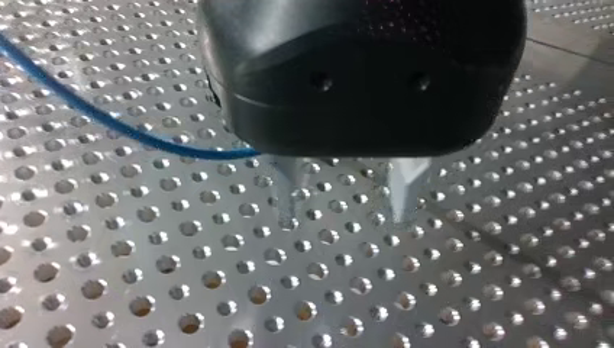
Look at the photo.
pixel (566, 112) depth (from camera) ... 32.1 cm
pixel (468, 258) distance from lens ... 21.3 cm
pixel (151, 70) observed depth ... 26.6 cm
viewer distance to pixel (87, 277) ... 17.3 cm
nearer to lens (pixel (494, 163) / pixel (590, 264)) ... Pixel (590, 264)
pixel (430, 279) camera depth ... 20.1 cm
